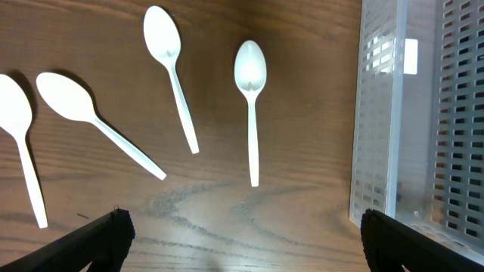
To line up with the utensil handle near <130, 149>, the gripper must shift left.
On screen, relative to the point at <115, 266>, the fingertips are higher.
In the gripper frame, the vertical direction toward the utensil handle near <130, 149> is down.
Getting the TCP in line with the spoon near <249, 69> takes 0.007 meters to the right and 0.017 meters up.
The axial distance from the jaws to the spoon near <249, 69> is 0.218 meters.
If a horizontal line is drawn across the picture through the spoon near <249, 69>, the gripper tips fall below it.
